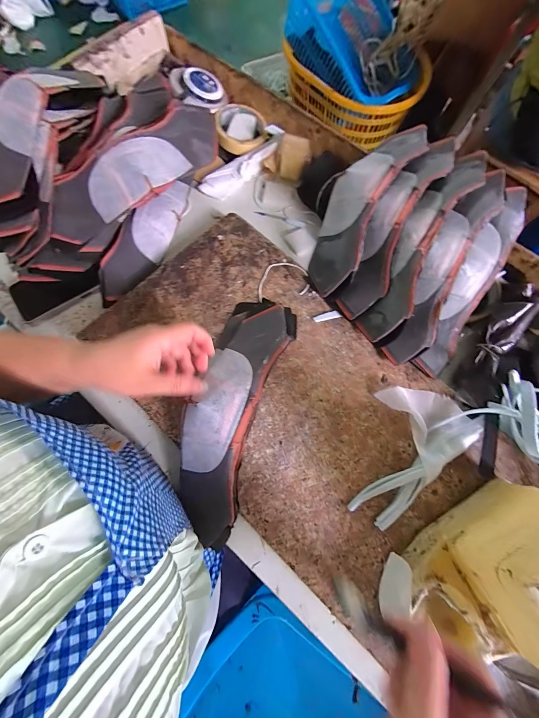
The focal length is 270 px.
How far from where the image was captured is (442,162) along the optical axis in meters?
0.39

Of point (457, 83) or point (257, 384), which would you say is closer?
point (257, 384)

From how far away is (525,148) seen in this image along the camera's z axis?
837 millimetres

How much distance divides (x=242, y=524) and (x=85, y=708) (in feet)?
0.73

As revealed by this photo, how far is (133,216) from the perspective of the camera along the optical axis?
40.1 cm

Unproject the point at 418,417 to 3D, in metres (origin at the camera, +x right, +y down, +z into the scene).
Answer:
(0.187, 0.073, 0.342)

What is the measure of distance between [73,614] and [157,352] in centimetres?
19.3

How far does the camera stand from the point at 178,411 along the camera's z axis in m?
0.35

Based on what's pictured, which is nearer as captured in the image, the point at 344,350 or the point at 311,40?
the point at 344,350

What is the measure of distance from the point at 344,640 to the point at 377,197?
53.4cm

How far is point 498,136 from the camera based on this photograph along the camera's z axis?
865 mm

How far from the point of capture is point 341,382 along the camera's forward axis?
14.38 inches

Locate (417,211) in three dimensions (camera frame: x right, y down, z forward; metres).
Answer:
(0.195, -0.194, 0.360)

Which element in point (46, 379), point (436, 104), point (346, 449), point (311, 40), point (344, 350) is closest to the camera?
point (46, 379)

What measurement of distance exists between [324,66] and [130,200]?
3.833 ft

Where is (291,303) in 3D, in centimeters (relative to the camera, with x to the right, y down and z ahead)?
(3.1, -8.1, 39.6)

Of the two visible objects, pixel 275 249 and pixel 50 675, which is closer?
pixel 50 675

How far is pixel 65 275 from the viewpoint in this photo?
0.40 m

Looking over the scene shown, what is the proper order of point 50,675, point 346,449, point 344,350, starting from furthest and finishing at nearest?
point 344,350 → point 346,449 → point 50,675

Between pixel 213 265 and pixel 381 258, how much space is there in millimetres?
240

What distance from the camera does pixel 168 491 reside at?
0.998ft

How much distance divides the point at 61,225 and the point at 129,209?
0.306 ft

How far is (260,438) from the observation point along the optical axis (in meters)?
0.34
